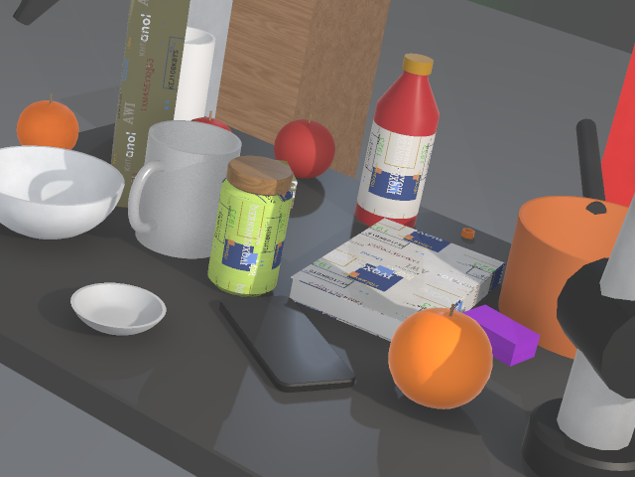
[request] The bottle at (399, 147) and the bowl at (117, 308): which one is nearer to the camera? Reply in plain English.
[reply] the bowl
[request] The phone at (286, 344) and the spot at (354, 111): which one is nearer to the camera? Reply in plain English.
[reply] the phone at (286, 344)
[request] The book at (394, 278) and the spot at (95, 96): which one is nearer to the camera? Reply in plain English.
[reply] the book at (394, 278)
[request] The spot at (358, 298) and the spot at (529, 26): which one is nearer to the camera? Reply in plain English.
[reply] the spot at (358, 298)
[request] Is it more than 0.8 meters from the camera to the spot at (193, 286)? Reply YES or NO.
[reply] YES.
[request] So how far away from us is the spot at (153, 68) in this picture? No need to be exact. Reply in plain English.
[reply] Somewhere near 1.3 meters.
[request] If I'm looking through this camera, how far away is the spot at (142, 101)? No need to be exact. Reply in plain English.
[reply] 1.3 meters, roughly.
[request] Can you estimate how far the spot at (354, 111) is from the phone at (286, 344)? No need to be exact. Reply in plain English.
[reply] They're about 2.5 meters apart.
